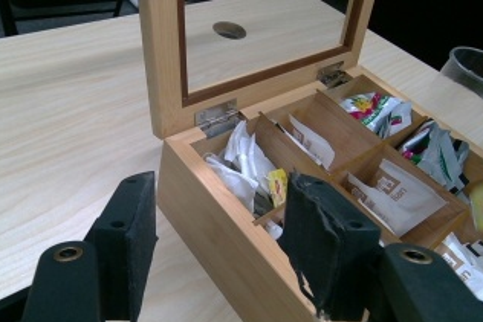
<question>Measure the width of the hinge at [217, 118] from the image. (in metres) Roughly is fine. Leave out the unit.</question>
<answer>0.02</answer>
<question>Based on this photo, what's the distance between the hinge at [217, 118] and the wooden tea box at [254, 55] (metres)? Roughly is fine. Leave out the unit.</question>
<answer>0.24</answer>
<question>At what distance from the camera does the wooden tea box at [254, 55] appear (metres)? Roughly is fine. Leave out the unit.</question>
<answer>0.44</answer>
